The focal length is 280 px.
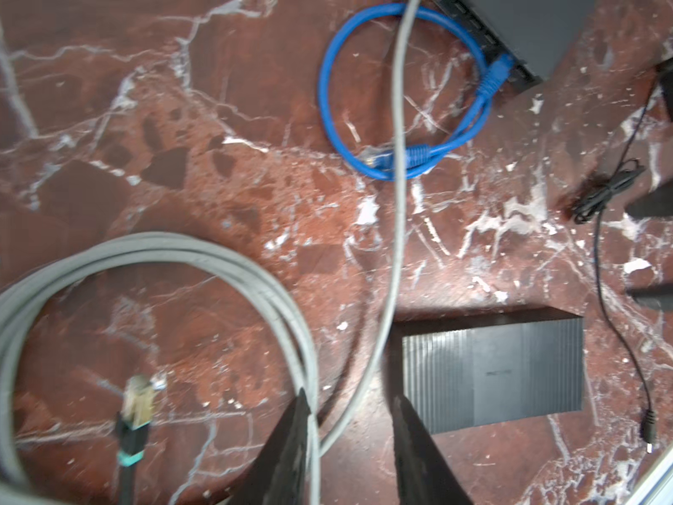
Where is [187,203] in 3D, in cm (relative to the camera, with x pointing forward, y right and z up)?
(18.6, -9.4, 2.9)

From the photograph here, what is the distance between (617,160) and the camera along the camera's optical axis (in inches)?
8.90

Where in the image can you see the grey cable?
(398, 218)

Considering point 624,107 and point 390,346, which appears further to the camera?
point 624,107

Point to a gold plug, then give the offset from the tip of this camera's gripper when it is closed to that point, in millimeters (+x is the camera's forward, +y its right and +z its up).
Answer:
[137, 402], offset (54, -104, -20)

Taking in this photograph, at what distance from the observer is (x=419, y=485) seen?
61mm

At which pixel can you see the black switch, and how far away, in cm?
[528, 30], 18.3 cm

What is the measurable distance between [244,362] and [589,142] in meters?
0.311

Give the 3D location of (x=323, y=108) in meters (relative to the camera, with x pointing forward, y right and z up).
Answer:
(0.186, -0.008, 0.088)

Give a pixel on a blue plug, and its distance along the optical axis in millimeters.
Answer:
[496,74], 190 millimeters

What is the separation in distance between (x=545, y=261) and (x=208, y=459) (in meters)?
0.284

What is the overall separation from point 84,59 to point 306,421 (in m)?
0.226

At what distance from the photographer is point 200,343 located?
0.191m

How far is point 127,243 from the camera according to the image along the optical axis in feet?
0.547

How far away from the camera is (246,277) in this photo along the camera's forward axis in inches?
6.93

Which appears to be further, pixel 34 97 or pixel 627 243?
pixel 627 243

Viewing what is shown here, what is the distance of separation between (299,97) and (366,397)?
8.00 inches

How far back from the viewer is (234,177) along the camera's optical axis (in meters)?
0.189

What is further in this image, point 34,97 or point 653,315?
point 653,315

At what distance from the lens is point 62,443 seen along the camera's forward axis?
183 mm

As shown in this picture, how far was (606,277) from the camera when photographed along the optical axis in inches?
9.05
